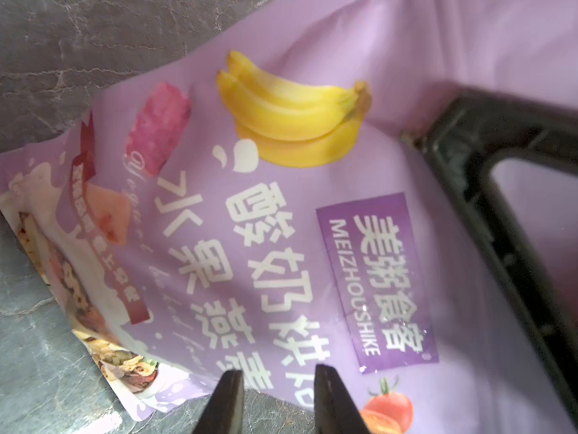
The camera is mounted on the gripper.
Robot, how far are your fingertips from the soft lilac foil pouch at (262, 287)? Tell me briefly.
The soft lilac foil pouch at (262, 287) sits 2.8 centimetres from the gripper's fingertips.
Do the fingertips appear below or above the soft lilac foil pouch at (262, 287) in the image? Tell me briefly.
In the image, the fingertips are below the soft lilac foil pouch at (262, 287).
